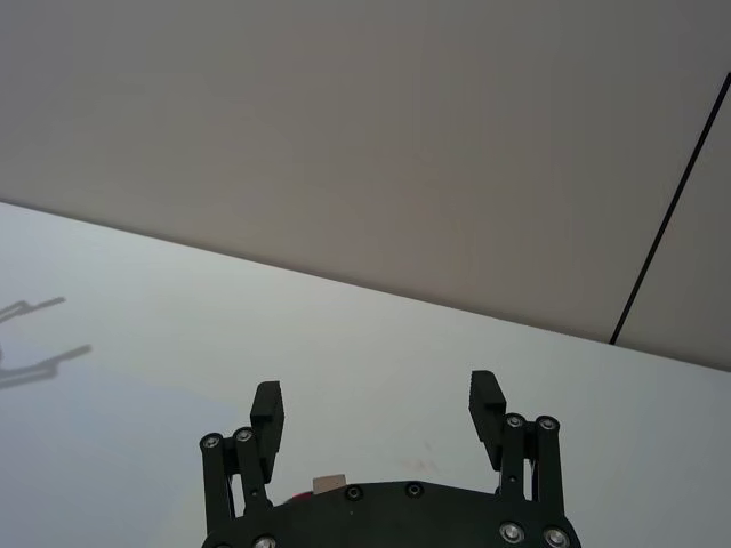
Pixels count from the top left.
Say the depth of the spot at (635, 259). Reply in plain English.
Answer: The depth is 38 centimetres.
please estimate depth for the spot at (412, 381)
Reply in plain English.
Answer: 36 centimetres.
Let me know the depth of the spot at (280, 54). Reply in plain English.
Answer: The camera is 38 centimetres from the spot at (280, 54).
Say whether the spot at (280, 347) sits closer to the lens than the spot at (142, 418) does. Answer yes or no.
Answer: no
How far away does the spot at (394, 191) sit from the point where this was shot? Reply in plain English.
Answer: Roughly 41 centimetres from the viewpoint.
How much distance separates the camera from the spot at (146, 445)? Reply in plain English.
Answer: Close to 30 centimetres.
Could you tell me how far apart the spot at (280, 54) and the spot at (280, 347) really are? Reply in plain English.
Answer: It's about 25 centimetres.
